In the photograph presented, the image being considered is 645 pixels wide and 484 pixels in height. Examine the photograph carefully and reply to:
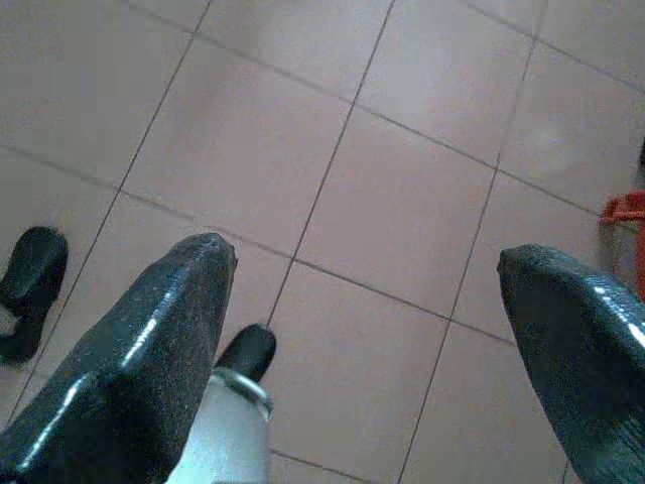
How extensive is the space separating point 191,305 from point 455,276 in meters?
0.72

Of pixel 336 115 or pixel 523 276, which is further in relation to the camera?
pixel 336 115

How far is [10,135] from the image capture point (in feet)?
2.06

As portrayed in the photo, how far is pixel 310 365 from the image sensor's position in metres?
0.67

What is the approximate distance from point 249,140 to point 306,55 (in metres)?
0.19

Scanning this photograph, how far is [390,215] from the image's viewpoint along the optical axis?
0.73m

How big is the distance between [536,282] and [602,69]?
106.1 cm

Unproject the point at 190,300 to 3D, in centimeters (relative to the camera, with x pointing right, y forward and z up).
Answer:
(-2.4, 7.3, -1.2)

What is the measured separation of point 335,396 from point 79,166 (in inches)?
21.53

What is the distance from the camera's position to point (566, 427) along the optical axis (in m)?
0.07

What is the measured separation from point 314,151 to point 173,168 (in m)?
0.24

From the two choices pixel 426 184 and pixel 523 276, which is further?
pixel 426 184

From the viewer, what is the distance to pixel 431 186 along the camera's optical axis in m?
0.76

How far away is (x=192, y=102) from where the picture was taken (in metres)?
0.69

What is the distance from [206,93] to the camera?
695 millimetres

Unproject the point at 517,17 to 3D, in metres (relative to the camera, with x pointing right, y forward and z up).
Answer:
(0.404, 0.857, 0.458)

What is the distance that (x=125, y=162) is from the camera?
2.138 ft

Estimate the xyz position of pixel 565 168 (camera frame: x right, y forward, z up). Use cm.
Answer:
(49.8, 84.5, 13.9)

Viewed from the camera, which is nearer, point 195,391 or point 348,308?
point 195,391

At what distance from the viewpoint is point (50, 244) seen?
61.0 centimetres

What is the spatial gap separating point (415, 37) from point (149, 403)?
862mm
